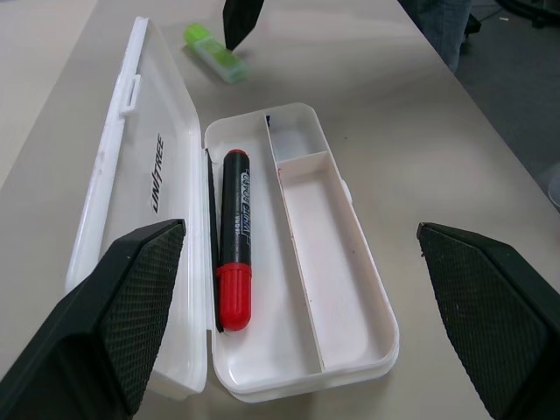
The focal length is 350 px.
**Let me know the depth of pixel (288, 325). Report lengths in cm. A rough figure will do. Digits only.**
15

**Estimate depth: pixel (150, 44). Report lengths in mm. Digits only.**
167

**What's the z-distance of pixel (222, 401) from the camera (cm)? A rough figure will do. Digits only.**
14

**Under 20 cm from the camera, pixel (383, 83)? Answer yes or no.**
no

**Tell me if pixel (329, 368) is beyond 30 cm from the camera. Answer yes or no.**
no

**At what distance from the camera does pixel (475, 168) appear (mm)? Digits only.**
190

